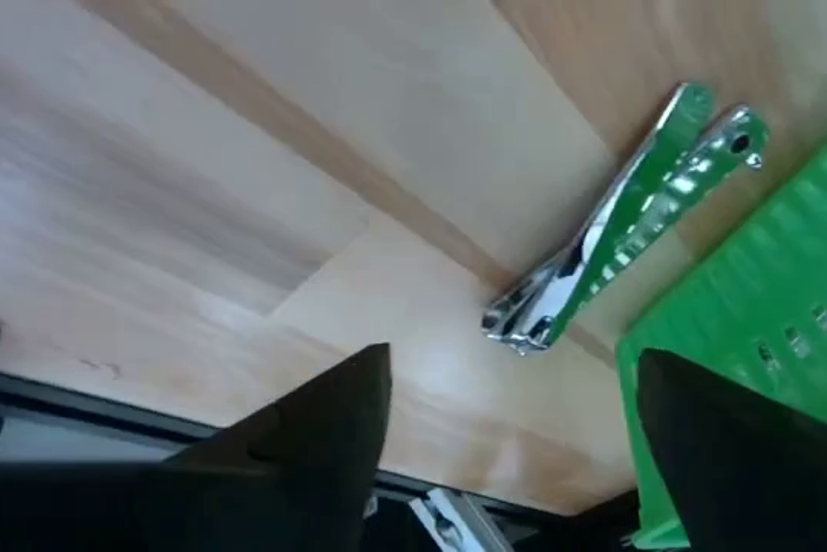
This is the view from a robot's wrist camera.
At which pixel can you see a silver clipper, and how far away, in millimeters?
621,244, 116mm
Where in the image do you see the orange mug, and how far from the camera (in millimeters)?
not in frame
